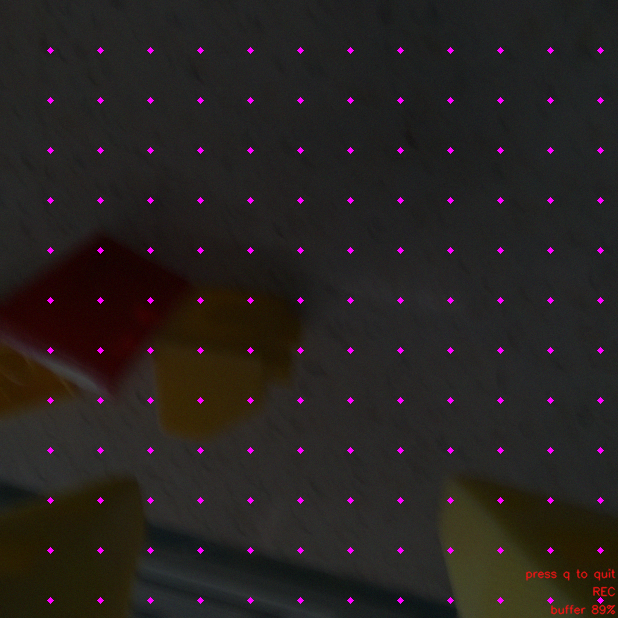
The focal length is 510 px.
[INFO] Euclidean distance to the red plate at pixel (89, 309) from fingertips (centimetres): 6.8
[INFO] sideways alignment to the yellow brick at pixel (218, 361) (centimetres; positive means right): -1.7
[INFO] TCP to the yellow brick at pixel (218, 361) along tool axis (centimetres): 3.7
